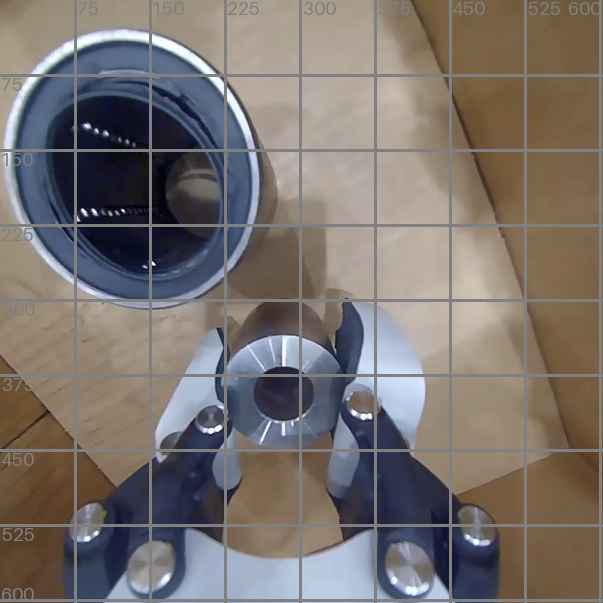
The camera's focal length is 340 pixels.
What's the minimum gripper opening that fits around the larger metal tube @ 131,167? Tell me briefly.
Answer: Close to 5.1 centimeters.
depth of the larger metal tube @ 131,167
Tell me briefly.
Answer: 9.3 centimeters from the camera.
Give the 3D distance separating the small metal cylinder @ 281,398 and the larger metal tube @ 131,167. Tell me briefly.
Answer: Estimated: 7.8 centimeters.
